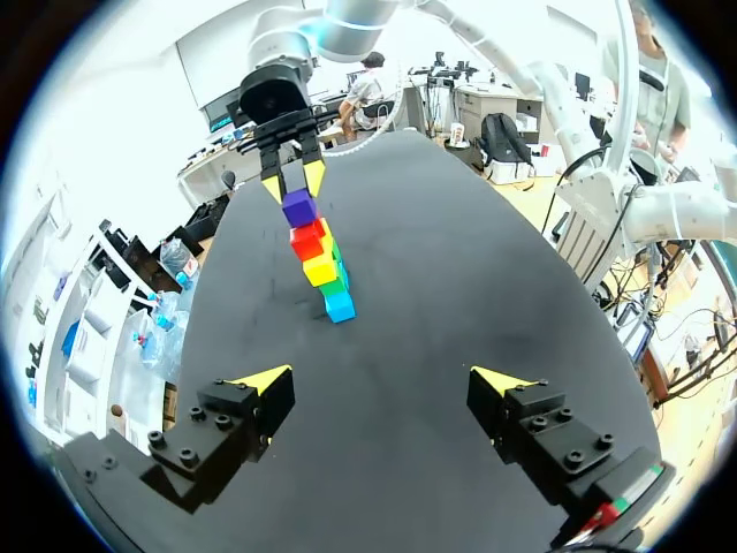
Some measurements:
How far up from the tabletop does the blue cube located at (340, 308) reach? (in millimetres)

34

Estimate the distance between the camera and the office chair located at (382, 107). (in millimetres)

1734

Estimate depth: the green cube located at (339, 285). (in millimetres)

295

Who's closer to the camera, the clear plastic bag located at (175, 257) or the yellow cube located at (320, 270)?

yellow cube

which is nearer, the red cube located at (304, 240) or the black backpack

red cube

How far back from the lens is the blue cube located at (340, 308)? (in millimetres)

299

